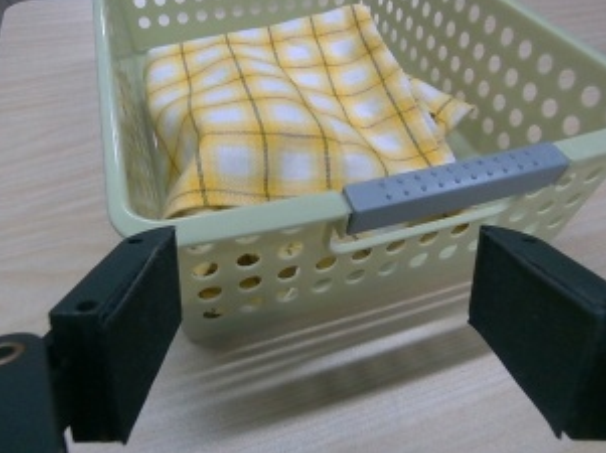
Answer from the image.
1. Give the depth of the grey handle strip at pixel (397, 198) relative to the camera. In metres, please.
0.129 m.
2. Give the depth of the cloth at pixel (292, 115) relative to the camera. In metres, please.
0.207 m.
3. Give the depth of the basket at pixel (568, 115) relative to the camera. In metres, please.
0.206 m.
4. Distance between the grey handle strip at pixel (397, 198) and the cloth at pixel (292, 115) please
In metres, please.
0.094 m.
